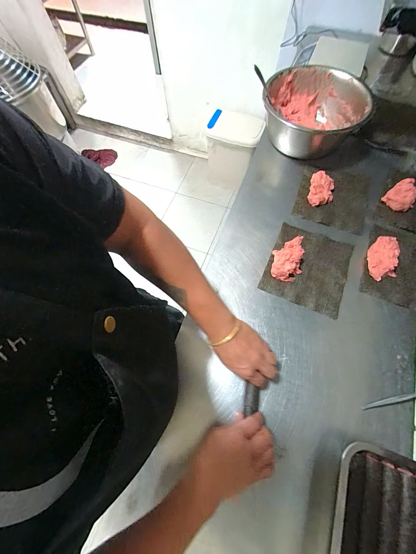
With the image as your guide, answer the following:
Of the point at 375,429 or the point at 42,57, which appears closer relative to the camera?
the point at 375,429

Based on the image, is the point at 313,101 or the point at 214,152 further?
the point at 214,152

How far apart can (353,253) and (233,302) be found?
12.59 inches

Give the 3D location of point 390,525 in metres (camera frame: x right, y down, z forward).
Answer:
(0.281, 0.383, 0.354)

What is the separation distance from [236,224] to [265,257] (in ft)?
0.382

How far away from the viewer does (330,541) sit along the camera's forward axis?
34.3 centimetres

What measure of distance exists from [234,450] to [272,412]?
0.118 meters

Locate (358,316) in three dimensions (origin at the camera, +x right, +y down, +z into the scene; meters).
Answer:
(0.331, 0.086, 0.504)

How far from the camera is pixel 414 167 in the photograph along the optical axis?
68.2 cm

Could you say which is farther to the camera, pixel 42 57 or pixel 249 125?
pixel 42 57

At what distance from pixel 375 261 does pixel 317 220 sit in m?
0.167

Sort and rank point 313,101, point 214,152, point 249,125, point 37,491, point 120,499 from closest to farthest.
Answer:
point 37,491 < point 120,499 < point 313,101 < point 249,125 < point 214,152

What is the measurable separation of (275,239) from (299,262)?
0.091 meters

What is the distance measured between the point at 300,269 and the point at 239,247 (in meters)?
0.156

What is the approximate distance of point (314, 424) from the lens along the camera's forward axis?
1.407 ft

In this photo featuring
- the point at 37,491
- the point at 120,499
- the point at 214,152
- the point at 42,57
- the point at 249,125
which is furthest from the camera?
the point at 42,57

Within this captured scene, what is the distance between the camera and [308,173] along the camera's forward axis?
66.5cm

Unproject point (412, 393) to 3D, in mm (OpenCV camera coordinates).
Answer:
(380, 218, 428)

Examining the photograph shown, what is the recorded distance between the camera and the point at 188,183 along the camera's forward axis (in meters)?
1.705

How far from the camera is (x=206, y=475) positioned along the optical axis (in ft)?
1.105

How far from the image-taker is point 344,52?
0.870 meters

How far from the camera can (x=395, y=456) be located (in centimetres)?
36.9

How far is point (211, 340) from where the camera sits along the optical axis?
389 millimetres
